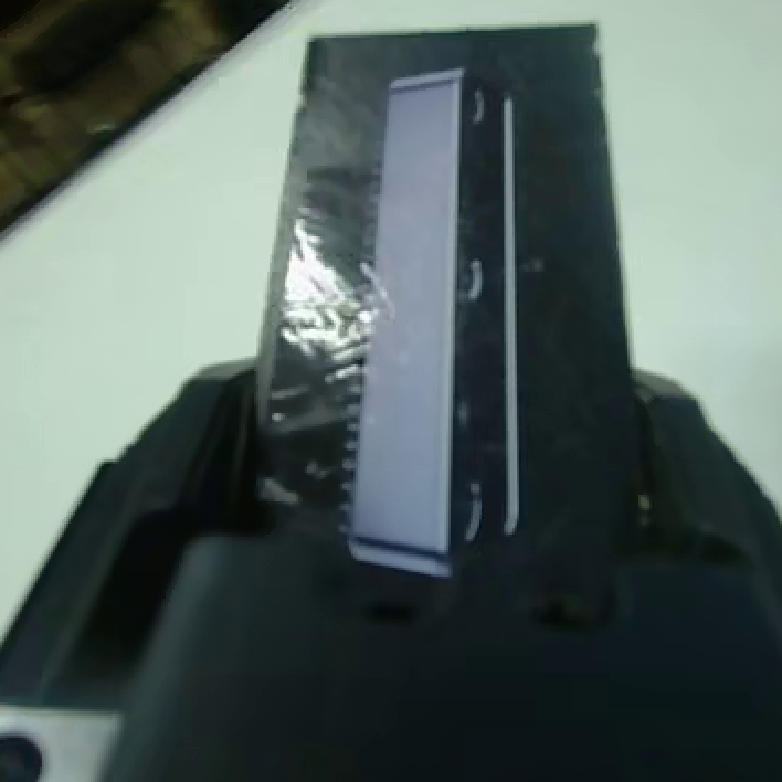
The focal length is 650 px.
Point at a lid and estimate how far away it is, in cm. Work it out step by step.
Pixel: (447, 321)
Edges: (267, 315), (622, 302)
Apparent span = √((622 - 267)² + (315 - 302)²) = 355 px
True span ≈ 5.3 cm
Depth = focal length · true span / apparent span = 650 · 5.3 / 355 = 9.7 cm
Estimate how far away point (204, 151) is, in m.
0.46
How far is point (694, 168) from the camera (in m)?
0.28
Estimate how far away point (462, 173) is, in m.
0.10
